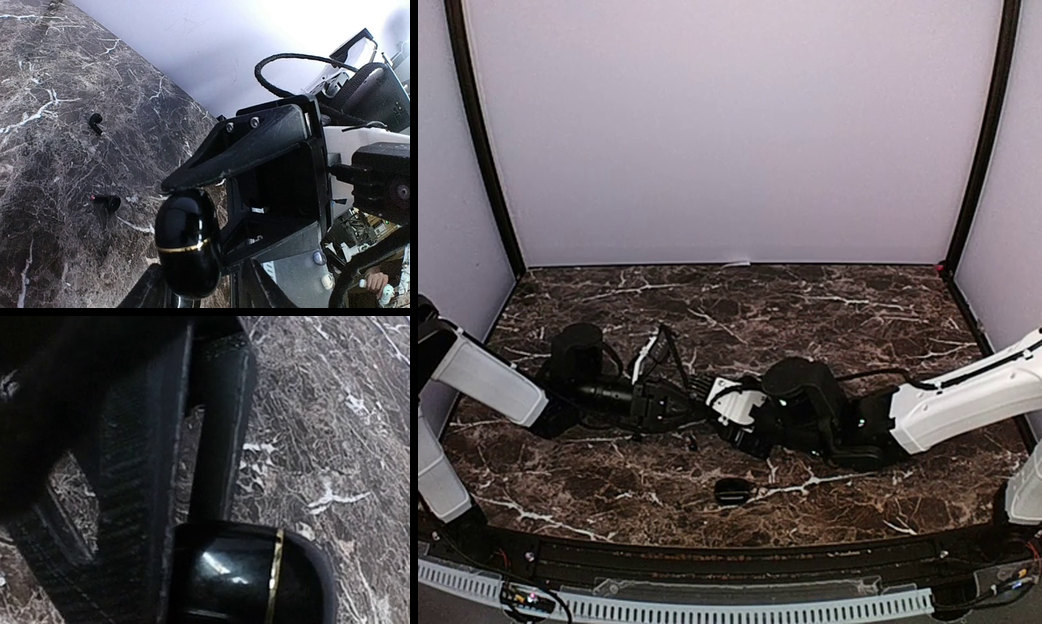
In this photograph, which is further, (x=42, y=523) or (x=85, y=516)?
(x=85, y=516)

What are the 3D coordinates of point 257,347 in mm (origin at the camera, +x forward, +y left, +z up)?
(361, -45, 105)

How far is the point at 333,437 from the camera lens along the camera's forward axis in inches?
13.66

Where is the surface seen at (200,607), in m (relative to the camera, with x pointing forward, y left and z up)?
(0.082, 0.001, -0.027)

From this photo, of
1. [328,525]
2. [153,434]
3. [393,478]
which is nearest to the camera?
[153,434]

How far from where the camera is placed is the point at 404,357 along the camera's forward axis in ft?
1.58

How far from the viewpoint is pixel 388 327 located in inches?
19.94

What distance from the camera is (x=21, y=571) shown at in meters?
0.20

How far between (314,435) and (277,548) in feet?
0.87

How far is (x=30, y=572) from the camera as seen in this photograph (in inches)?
7.92

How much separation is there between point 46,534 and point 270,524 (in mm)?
218

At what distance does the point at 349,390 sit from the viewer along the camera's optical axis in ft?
1.28

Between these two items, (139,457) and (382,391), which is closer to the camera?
(139,457)

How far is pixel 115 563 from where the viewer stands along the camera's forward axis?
0.07 m

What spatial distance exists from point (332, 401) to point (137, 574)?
335 millimetres

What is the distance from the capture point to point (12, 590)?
193 mm

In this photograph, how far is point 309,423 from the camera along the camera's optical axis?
13.47 inches

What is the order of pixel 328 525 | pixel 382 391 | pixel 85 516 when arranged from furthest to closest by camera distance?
pixel 382 391 → pixel 328 525 → pixel 85 516

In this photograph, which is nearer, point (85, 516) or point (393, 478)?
point (85, 516)

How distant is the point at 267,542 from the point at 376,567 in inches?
9.70

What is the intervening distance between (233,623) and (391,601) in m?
0.26

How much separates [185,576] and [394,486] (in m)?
0.31

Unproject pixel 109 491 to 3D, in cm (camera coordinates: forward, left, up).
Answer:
(6.9, 1.5, -0.4)
